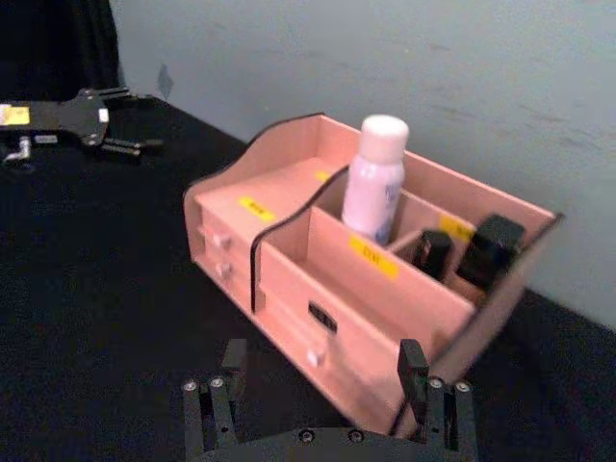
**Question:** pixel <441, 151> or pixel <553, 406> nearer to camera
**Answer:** pixel <553, 406>

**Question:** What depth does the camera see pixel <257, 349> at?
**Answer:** 338 mm

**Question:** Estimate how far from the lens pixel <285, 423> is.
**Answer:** 285 mm

